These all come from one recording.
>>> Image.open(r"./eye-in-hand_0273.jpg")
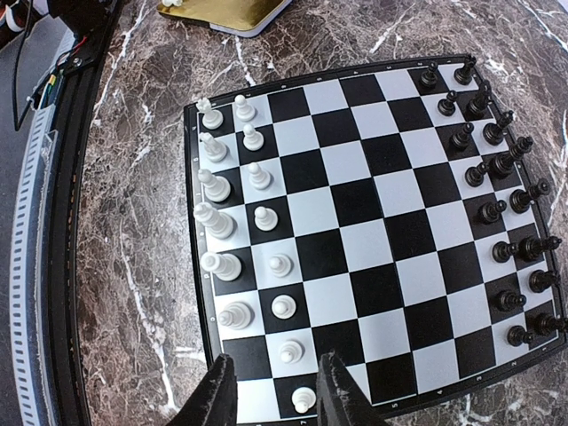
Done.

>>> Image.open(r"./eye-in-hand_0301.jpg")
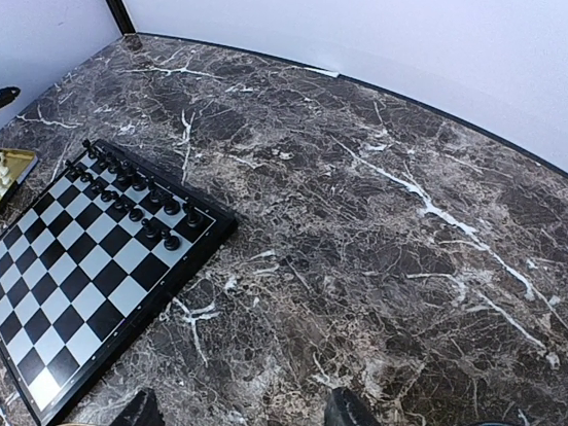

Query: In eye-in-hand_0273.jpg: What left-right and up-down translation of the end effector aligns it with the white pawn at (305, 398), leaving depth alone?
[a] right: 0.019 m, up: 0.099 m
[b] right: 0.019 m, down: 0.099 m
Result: b
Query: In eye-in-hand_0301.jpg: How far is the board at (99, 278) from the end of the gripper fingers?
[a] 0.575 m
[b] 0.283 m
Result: b
